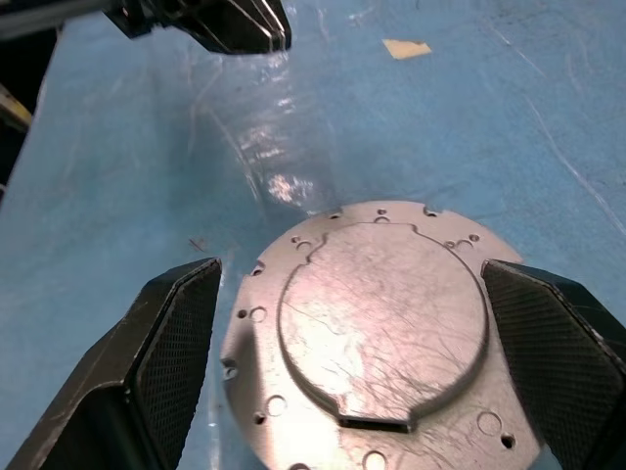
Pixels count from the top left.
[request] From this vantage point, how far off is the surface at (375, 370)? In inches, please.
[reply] 3.5 inches
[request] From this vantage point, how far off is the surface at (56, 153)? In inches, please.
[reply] 10.3 inches
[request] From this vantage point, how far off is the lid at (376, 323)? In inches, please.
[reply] 3.7 inches
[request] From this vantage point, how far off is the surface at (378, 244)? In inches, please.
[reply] 4.4 inches
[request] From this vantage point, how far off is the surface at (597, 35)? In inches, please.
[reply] 9.0 inches
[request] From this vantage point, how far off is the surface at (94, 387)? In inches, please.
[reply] 2.2 inches
